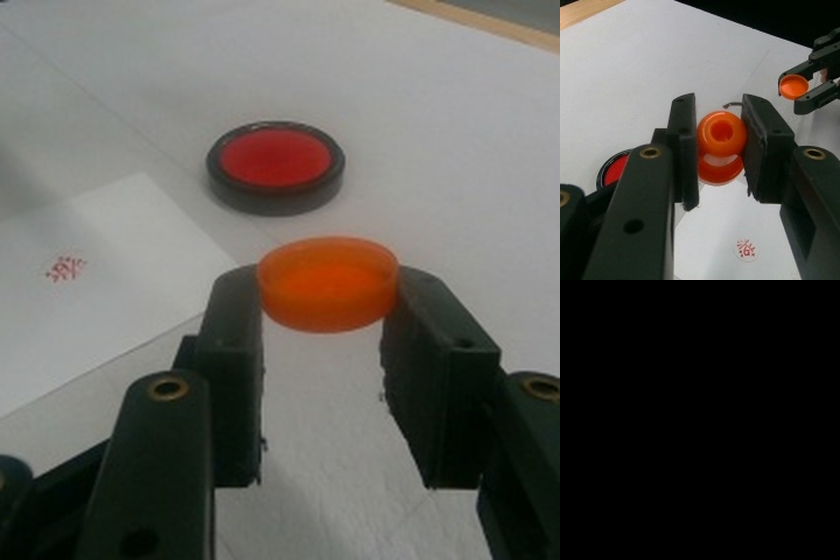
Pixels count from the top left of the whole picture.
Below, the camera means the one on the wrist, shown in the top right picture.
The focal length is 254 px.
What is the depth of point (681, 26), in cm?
45.9
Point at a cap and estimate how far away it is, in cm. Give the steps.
Pixel: (793, 86)
Edge pixels: (793, 75), (793, 99)
Apparent size = 99 − 75 = 24 px
True size ≈ 2.4 cm
Depth = focal length × true size ÷ apparent size = 254 × 2.4 ÷ 24 = 25.4 cm
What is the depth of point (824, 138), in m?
0.32
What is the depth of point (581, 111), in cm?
28.9
